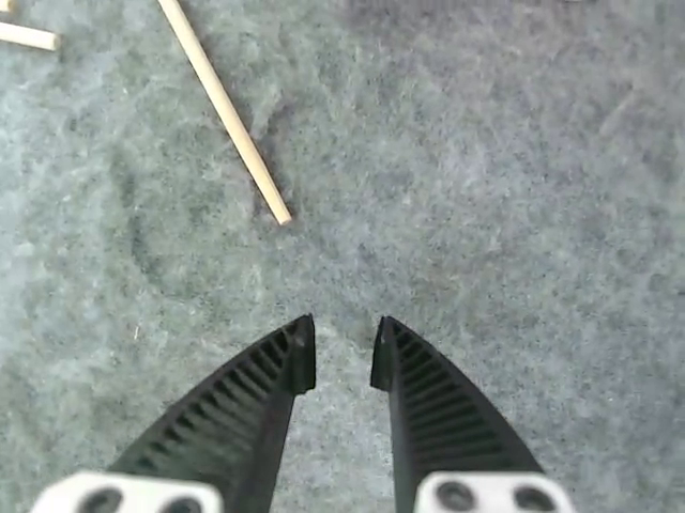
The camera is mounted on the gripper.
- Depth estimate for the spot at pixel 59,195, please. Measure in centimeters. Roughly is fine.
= 18
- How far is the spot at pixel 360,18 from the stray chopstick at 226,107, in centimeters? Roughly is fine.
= 6
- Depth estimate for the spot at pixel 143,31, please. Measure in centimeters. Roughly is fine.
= 18
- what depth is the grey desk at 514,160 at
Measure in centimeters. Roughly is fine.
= 17
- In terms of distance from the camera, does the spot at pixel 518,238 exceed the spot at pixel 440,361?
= yes
